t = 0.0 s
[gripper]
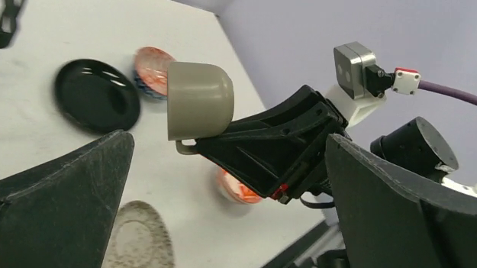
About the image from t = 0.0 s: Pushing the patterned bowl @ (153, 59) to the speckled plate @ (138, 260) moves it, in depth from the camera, closer
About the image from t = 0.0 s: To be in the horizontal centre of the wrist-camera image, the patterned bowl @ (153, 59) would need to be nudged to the right.
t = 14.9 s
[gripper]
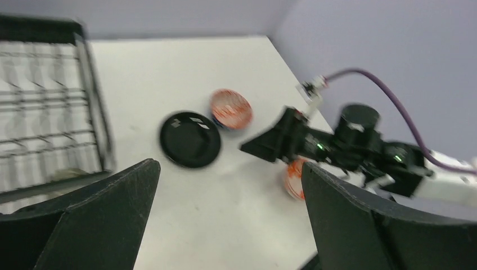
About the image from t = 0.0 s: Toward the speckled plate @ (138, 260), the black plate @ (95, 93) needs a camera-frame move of 10 centimetres to the right, 23 centimetres down and 11 centimetres back.
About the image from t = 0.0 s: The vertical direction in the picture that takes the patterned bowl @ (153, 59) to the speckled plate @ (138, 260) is down.
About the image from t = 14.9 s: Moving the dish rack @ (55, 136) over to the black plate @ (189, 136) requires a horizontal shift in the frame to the right.
